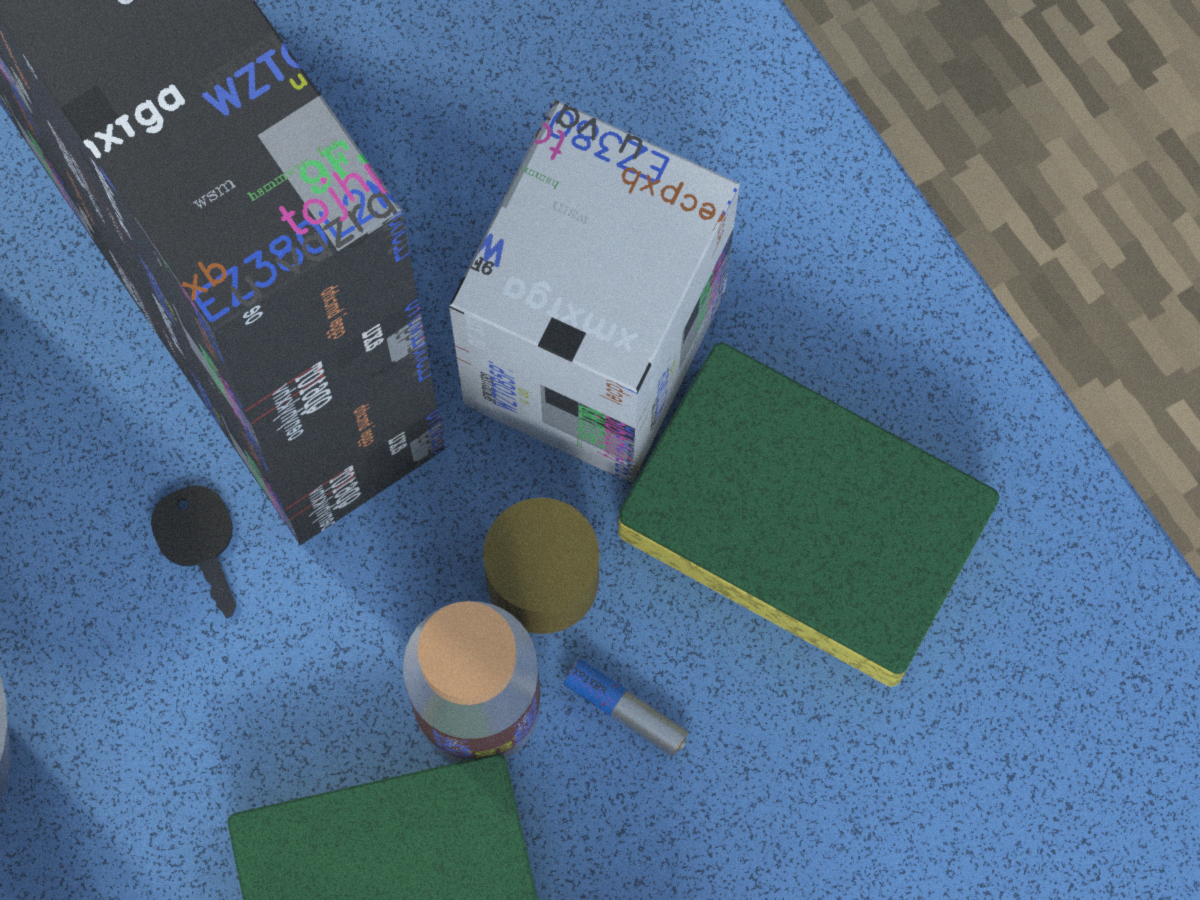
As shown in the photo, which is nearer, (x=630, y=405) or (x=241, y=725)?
(x=630, y=405)

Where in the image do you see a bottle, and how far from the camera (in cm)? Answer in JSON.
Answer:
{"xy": [473, 681], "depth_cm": 104.8}

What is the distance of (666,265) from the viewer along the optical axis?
3.458 ft

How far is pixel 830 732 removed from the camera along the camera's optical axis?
1.150 m

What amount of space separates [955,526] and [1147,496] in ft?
3.010

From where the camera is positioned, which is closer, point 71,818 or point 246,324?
point 246,324

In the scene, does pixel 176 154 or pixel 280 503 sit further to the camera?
pixel 280 503

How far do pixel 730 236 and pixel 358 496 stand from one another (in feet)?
0.511

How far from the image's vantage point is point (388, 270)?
3.097ft

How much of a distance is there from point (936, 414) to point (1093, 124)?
942 mm

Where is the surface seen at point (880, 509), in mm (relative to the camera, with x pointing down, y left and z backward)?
(20, -93, -1135)

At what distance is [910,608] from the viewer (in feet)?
3.698

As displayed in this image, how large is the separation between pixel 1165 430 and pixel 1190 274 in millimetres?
98

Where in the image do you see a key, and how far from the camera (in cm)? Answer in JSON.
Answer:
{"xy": [196, 537], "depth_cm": 116.1}

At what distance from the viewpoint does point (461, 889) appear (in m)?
1.107

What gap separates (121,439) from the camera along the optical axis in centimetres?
117.2

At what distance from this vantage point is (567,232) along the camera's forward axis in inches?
41.58

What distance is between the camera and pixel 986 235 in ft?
6.771

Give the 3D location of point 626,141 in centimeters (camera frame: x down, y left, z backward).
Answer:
(-9.5, -0.8, -106.3)
